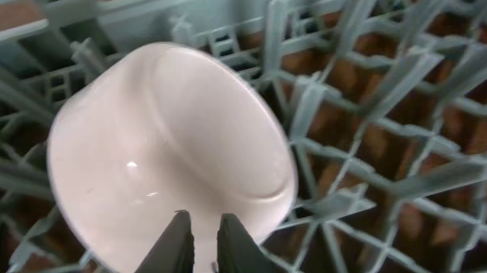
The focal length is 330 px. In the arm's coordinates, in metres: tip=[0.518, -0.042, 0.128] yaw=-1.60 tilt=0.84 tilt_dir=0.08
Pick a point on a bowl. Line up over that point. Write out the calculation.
Bowl: at (158, 142)
Going straight down, the gripper lands at: (227, 240)
Offset right in the picture ≈ -0.024 m
Offset up in the picture ≈ 0.037 m
Picture right, in the arm's axes = (cos(yaw), sin(yaw)) = (cos(-1.60), sin(-1.60)) = (-0.029, -1.000)
Picture up, in the arm's axes = (-sin(yaw), cos(yaw)) = (1.000, -0.029)
Move = offset right × picture right + offset up × picture up = -0.024 × (-0.029, -1.000) + 0.037 × (1.000, -0.029) = (0.038, 0.023) m
New position = tip + move = (0.518, -0.042) + (0.038, 0.023) = (0.556, -0.019) m
Length of the move = √(0.038² + 0.023²) = 0.044 m
Lined up to begin with (within 0.02 m)? 0.044 ≥ 0.02, so no
